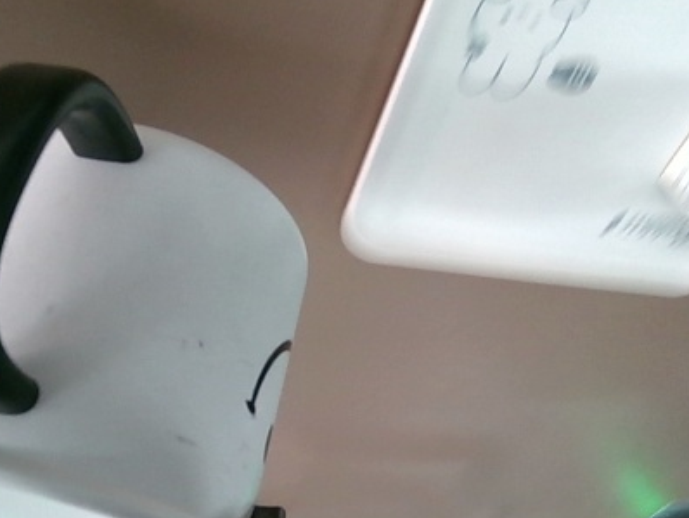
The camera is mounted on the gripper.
which is deeper point [369, 179] or the point at [125, 371] -> Point [369, 179].
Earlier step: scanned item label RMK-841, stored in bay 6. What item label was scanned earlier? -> RMK-841
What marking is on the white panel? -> It has a dark cartoon-like outline and a small striped oval printed on it.
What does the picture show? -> A white object with a black handle and a white panel with printed markings sit against a plain brownish surface, with a green glow in one corner.
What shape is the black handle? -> A curved arch
